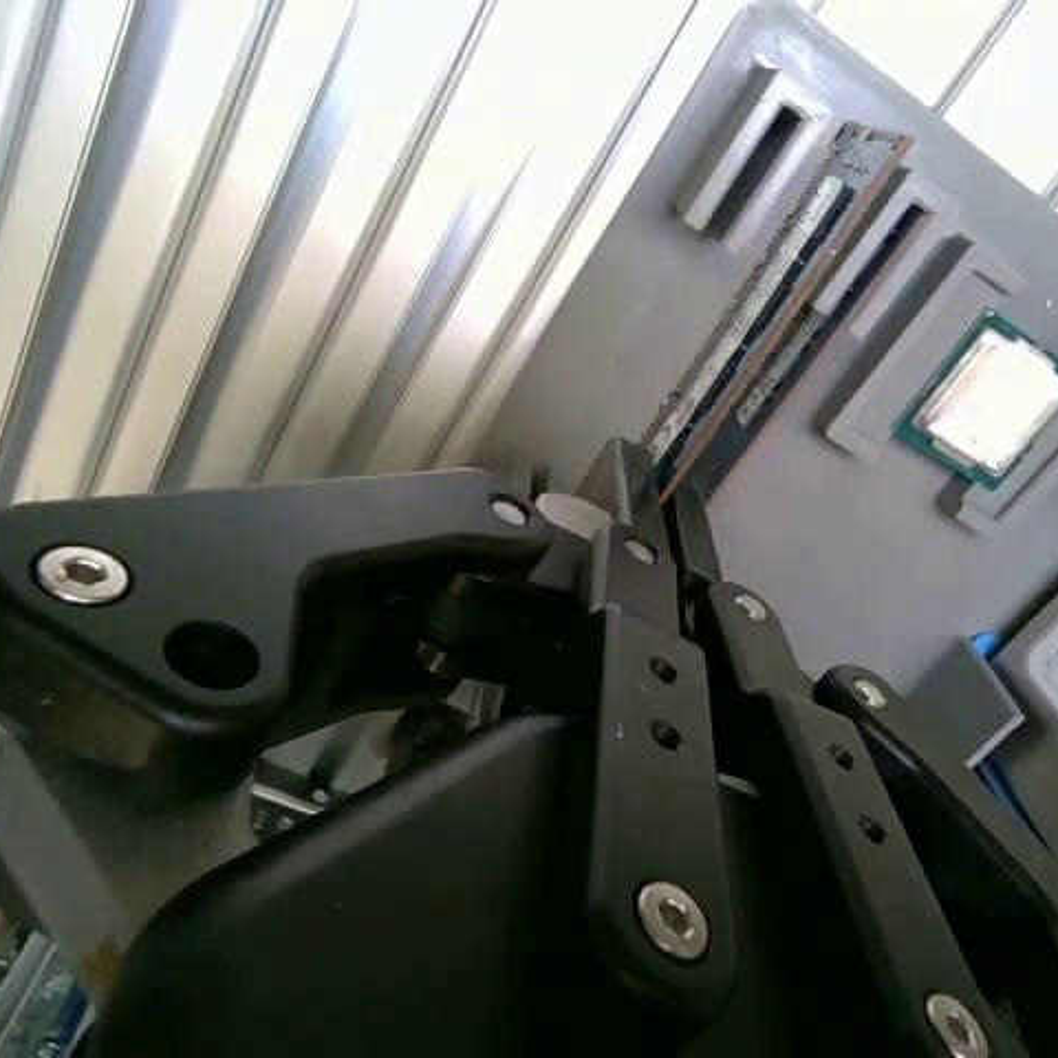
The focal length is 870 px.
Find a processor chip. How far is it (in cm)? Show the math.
Location: (999, 386)
Edges: (946, 463), (1037, 344)
Size in the image = sqrt((1037 - 946)**2 + (463 - 344)**2) = 150 px
Actual size ~ 3.7 cm
Depth = focal length * actual size / size in the image = 870 * 3.7 / 150 = 21.5 cm
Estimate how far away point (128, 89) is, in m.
0.20
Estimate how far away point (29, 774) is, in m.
0.06
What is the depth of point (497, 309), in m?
0.22
